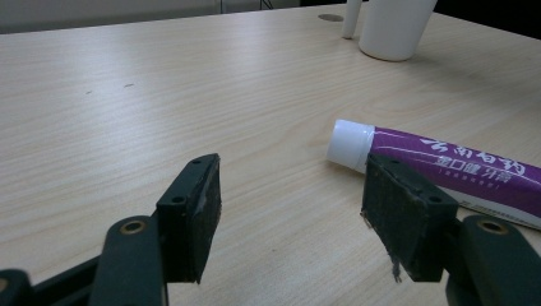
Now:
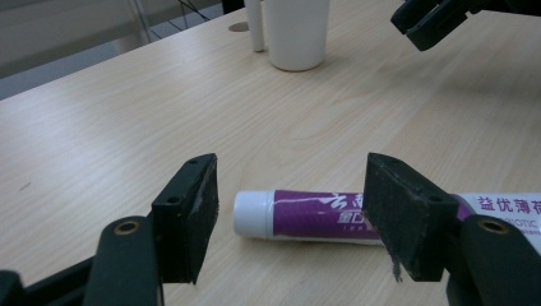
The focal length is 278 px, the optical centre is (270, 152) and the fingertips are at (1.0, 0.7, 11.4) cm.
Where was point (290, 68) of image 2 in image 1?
[378, 56]
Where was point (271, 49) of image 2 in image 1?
[363, 36]
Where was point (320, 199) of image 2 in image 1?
[421, 139]
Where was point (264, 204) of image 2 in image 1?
[364, 132]
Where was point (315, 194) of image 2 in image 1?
[416, 136]
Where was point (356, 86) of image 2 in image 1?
[444, 83]
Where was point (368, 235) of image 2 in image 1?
[461, 185]
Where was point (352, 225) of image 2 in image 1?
[449, 169]
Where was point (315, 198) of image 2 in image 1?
[416, 138]
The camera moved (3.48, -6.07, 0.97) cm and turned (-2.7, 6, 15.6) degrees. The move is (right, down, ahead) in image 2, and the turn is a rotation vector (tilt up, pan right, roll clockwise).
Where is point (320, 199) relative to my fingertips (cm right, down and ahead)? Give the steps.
Same point in image 1: (421, 139)
Lens distortion: small
Without the rotation = (421, 139) rotated by (2.7, -6, -15.6) degrees = (376, 92)
Shift in y = 92 - 199 = -107 px
Pixels from centre = 92 - 152 = -60 px
Depth = (focal length · move down - pixels from centre · move ahead) / shift = (278 · (-6.07) - (-60) · 0.97) / (-107) = (-1687.46 - (-58.2)) / (-107) = -1629.26 / (-107) = 15.2 cm
Right of the camera = (x - centre x) · depth / focal length = (320 - 270) · 15.2 / 278 = 2.7 cm
Down from the camera = (y - centre y) · depth / focal length = (199 - 152) · 15.2 / 278 = 2.6 cm
From the fingertips = (right, down, depth) - fingertips = (2.7, 2.6, 15.2) - (1.0, 0.7, 11.4) = (1.7, 1.9, 3.8) cm
Between the fingers? no
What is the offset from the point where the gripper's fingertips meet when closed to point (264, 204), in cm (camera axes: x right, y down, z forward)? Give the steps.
Same point in image 1: (364, 132)
Lens distortion: small
Without the rotation = (364, 132) rotated by (2.7, -6, -15.6) degrees = (323, 99)
Shift in y = 99 - 204 = -105 px
Pixels from centre = 99 - 152 = -53 px
Depth = (focal length · move down - pixels from centre · move ahead) / shift = (278 · (-6.07) - (-53) · 0.97) / (-105) = (-1687.46 - (-51.41)) / (-105) = -1636.05 / (-105) = 15.6 cm
Right of the camera = (x - centre x) · depth / focal length = (264 - 270) · 15.6 / 278 = -0.3 cm
Down from the camera = (y - centre y) · depth / focal length = (204 - 152) · 15.6 / 278 = 2.9 cm
From the fingertips = (right, down, depth) - fingertips = (-0.3, 2.9, 15.6) - (1.0, 0.7, 11.4) = (-1.3, 2.2, 4.2) cm
Between the fingers? no
